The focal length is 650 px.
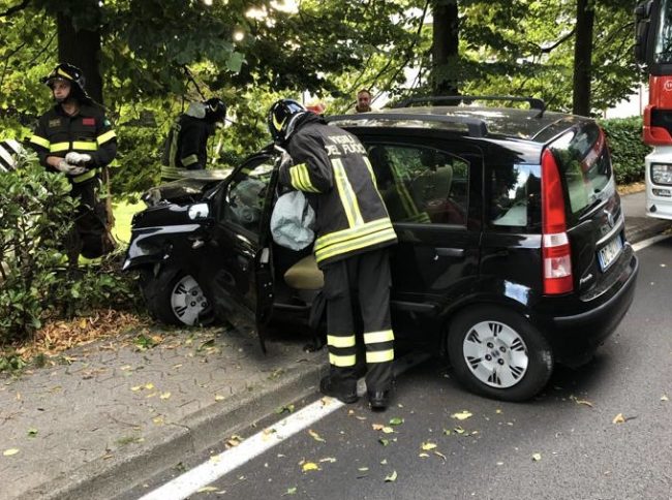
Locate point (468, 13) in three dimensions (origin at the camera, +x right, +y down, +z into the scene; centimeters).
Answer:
(214, -381, 1045)

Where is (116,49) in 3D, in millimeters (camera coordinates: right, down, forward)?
(-2327, -2130, 6863)

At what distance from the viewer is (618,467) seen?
308cm

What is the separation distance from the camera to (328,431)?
3.59 metres

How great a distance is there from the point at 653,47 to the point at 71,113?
6050mm

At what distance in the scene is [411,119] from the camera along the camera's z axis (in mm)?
4051

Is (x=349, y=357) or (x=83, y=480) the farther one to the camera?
(x=349, y=357)

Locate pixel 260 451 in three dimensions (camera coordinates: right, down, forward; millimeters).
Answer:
(-397, 1057, 3389)

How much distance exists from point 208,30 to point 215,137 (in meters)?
5.58

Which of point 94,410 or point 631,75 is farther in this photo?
point 631,75

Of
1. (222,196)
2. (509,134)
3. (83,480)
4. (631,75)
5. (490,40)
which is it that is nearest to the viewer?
(83,480)

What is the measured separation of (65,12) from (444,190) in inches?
154

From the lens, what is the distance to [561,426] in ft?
11.5

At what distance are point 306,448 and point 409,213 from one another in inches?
60.3

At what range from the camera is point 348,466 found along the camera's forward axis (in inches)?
127

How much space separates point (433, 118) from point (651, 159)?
14.9 feet

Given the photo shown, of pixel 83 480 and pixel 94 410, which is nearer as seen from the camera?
pixel 83 480

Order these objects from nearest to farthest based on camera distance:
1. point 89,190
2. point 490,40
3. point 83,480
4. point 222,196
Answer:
point 83,480 < point 222,196 < point 89,190 < point 490,40

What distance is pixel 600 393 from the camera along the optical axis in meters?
3.89

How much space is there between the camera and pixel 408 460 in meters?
3.24

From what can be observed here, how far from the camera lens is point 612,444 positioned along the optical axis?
10.8ft

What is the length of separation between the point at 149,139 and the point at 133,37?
213 inches

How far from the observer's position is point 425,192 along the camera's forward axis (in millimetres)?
3961
